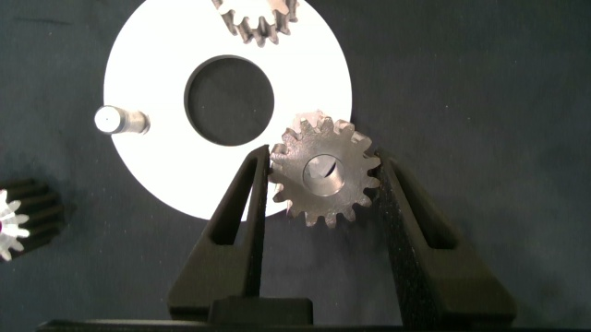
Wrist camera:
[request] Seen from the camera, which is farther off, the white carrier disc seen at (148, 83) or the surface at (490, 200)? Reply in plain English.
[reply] Probably the surface at (490, 200).
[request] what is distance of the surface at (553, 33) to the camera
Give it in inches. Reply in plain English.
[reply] Roughly 7.0 inches.
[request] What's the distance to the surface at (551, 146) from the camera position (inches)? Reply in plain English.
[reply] Approximately 7.3 inches.
